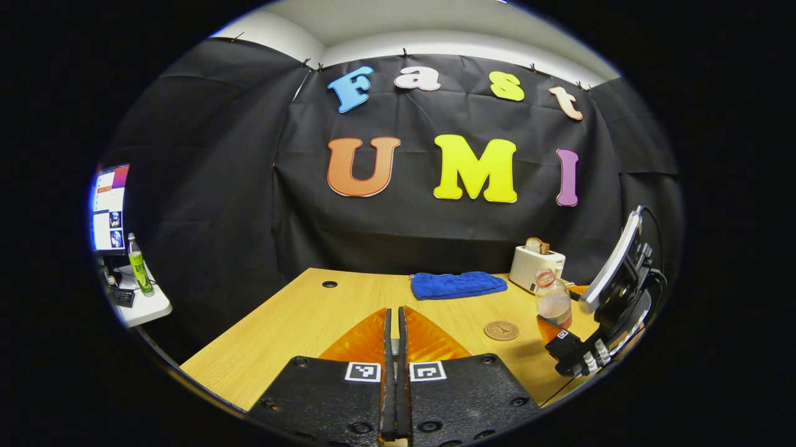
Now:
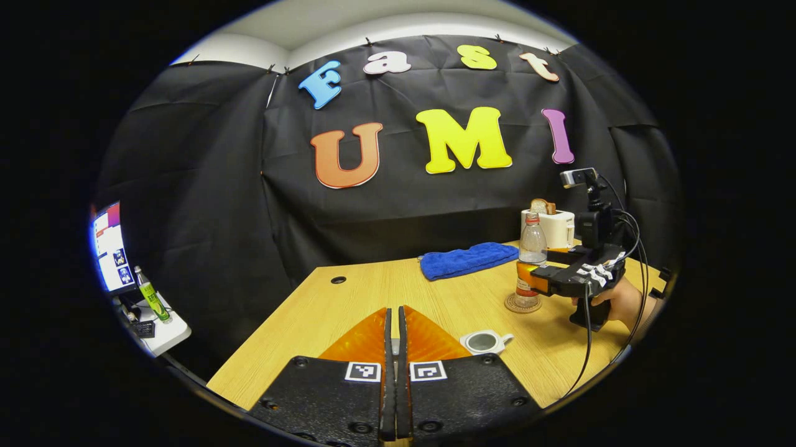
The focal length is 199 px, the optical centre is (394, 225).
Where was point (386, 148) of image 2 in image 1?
[399, 164]
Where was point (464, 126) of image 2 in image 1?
[478, 156]
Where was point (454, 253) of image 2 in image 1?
[445, 277]
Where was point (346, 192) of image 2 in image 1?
[352, 201]
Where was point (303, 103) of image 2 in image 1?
[328, 104]
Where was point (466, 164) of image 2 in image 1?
[473, 194]
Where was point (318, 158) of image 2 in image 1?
[332, 162]
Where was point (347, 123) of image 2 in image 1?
[367, 133]
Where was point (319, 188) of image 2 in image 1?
[327, 192]
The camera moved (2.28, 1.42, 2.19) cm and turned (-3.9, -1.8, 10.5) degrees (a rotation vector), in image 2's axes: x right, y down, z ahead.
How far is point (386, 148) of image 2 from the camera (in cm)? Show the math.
Same point in image 1: (399, 164)
Lens distortion: too large to triangulate
Depth by eye ≈ 69.8 cm
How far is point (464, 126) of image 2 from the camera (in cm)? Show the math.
Same point in image 1: (478, 156)
Lens distortion: too large to triangulate
Depth by eye ≈ 63.2 cm
